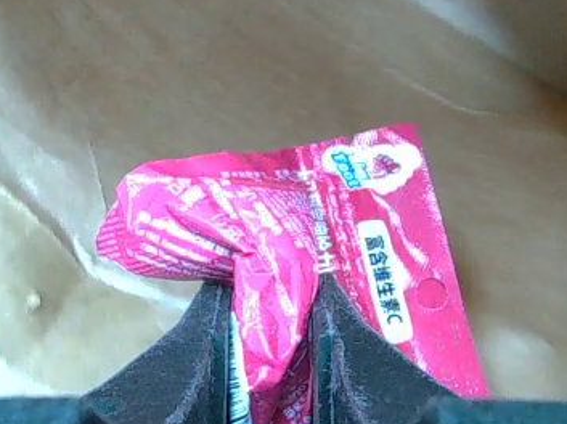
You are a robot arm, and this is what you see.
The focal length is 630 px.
[request] checking depth order, the spot at x=331, y=214 or the small red snack packet at x=293, y=251 nearer the camera? Answer in a sentence.
[reply] Of the small red snack packet at x=293, y=251 and the spot at x=331, y=214, the one nearer the lens is the small red snack packet at x=293, y=251.
[request] The small red snack packet at x=293, y=251 and the spot at x=328, y=126: distance (inches)? Answer in a sentence.
[reply] The vector from the small red snack packet at x=293, y=251 to the spot at x=328, y=126 has a length of 8.6 inches.
[request] Identify the one closer to the camera: the spot at x=328, y=126 or the spot at x=211, y=256. Answer in a sentence.
[reply] Of the spot at x=328, y=126 and the spot at x=211, y=256, the lower depth value goes to the spot at x=211, y=256.
[request] Less than 2.7 inches between the lens and the spot at x=397, y=333?
[reply] No.
